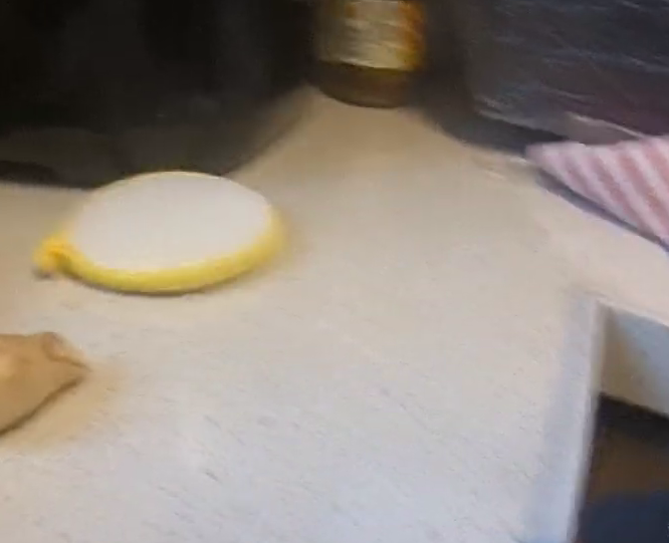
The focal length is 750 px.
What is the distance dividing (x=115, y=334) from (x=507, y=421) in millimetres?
164

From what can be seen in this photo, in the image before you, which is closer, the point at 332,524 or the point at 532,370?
the point at 332,524

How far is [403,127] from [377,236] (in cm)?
17.9

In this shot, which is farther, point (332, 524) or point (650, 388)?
point (650, 388)

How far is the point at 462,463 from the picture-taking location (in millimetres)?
258

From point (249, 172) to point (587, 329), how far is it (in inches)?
8.82

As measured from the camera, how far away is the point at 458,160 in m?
0.507

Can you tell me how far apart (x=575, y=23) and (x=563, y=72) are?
0.114 feet

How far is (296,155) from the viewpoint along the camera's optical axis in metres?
0.490

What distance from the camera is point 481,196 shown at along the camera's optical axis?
45.8 centimetres

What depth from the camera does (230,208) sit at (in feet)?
1.243

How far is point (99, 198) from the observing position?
381 mm

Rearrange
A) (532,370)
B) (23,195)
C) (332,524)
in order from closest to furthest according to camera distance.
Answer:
(332,524) < (532,370) < (23,195)

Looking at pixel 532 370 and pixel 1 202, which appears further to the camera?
pixel 1 202

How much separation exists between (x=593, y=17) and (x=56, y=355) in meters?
0.376

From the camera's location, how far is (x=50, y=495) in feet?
0.743

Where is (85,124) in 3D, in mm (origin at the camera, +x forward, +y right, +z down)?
(400, -134, -86)

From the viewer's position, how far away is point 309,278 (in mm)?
356

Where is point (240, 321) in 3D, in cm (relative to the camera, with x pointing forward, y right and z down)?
(32.1, -4.0, 2.2)

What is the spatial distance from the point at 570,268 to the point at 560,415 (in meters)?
0.124

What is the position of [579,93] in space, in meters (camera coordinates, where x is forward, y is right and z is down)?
(0.465, 0.161, -0.120)

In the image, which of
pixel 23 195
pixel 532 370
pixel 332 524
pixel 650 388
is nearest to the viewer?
pixel 332 524

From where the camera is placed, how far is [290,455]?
10.00 inches
